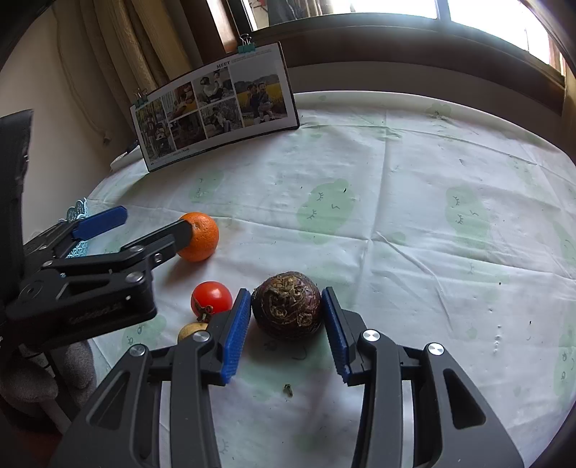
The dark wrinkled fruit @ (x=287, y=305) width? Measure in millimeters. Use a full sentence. The breadth of the dark wrinkled fruit @ (x=287, y=305) is about 37 millimeters.
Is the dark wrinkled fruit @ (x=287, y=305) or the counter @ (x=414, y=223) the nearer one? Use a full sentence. Between the dark wrinkled fruit @ (x=287, y=305) and the counter @ (x=414, y=223), the one closer to the camera is the dark wrinkled fruit.
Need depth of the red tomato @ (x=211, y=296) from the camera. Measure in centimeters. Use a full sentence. In camera coordinates, the red tomato @ (x=211, y=296) has a depth of 12.3 centimeters.
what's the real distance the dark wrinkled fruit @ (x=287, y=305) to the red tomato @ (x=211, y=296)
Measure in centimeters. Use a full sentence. The distance separating the dark wrinkled fruit @ (x=287, y=305) and the red tomato @ (x=211, y=296) is roughly 4.7 centimeters.
